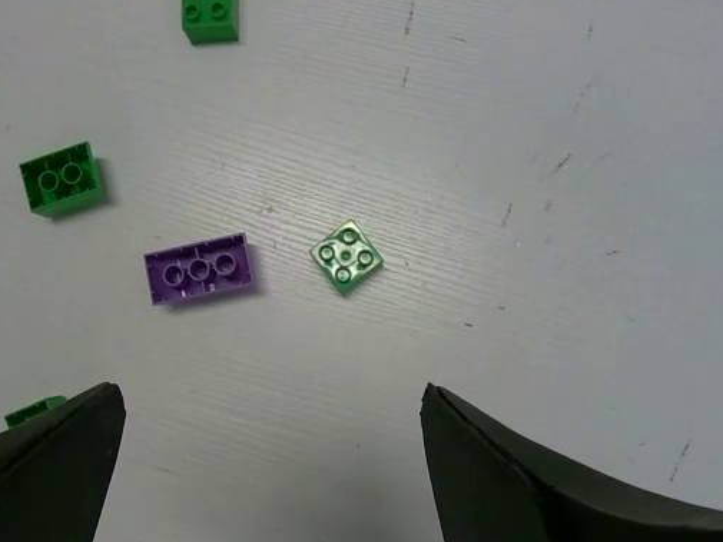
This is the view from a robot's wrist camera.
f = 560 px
Horizontally in the image, the green lego at column 63, row 185 is, relative to the small green brick at column 211, row 13, to the left.
If the purple brick at column 204, row 269 were picked up and set down at the green lego at column 63, row 185, it would have traveled across the image to the left.
The answer for where the purple brick at column 204, row 269 is vertically in the image relative to the green lego at column 63, row 185 is down.
The answer for where the small green brick at column 211, row 13 is vertically in the image relative to the purple brick at column 204, row 269 is up.
